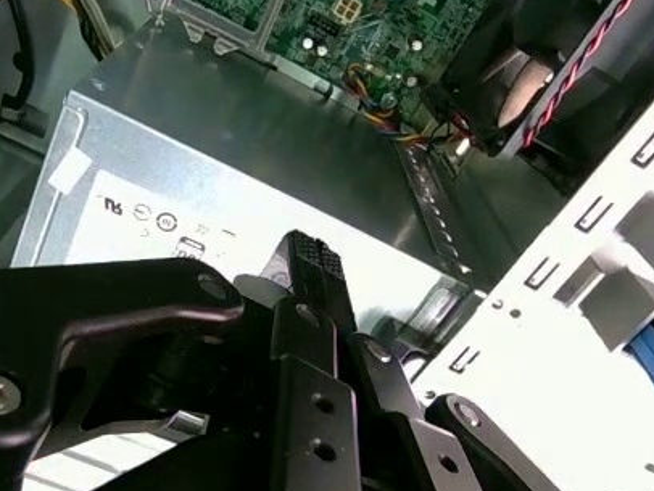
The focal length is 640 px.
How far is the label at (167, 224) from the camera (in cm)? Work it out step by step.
Real span ≈ 4.8 cm
Edges: (81, 216), (232, 230)
Span in pixels = √((232 - 81)² + (230 - 216)²) = 152 px
Depth = focal length × real span / span in pixels = 640 × 4.8 / 152 = 20.2 cm
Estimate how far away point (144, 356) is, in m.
0.11
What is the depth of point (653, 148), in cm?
16.7
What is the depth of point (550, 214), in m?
0.19
